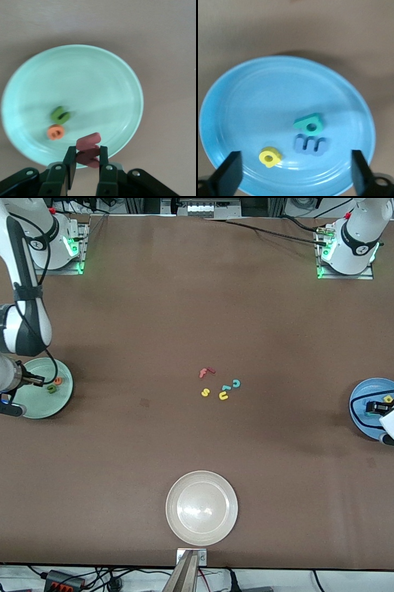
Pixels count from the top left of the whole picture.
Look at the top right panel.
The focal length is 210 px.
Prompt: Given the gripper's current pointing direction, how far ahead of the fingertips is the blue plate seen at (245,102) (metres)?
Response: Close to 0.076 metres.

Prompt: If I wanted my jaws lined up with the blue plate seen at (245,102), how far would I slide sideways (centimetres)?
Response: 6.5 centimetres left, approximately.

